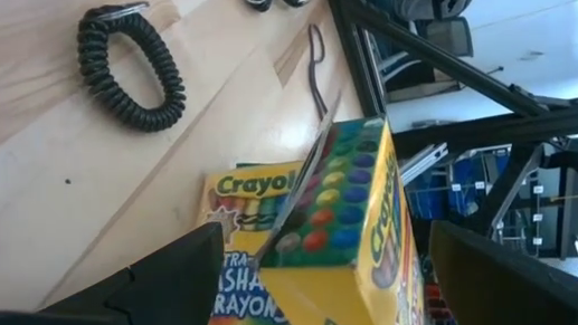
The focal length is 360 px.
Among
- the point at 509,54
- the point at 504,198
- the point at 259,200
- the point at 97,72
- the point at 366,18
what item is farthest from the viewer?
the point at 509,54

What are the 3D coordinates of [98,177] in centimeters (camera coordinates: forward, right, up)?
(14.2, -7.4, -0.6)

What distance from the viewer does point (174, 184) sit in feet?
0.583

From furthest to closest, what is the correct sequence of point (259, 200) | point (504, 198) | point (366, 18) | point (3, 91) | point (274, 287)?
point (504, 198)
point (366, 18)
point (259, 200)
point (3, 91)
point (274, 287)

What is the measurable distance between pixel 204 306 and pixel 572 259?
188.53 inches

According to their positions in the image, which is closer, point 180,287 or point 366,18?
point 180,287

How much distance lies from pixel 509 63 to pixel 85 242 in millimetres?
4592

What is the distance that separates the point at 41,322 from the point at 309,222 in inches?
2.70

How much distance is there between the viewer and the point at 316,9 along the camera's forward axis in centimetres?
41.2

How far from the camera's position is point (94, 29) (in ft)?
0.448

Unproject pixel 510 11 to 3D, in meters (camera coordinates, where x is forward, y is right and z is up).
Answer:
(3.618, 2.242, 1.528)

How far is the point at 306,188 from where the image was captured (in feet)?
0.373

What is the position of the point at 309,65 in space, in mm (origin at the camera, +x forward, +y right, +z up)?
(364, 20, 97)

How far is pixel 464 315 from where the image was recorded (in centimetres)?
8.7

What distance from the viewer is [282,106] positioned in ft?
0.974

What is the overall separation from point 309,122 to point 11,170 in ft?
0.835

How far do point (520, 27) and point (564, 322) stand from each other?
4509 mm

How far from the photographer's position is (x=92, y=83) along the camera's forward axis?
13.8cm

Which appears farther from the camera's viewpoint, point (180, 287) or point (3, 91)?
point (3, 91)

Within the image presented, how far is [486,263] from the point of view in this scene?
78 mm

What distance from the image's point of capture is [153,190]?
6.52 inches

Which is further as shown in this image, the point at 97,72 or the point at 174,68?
the point at 174,68
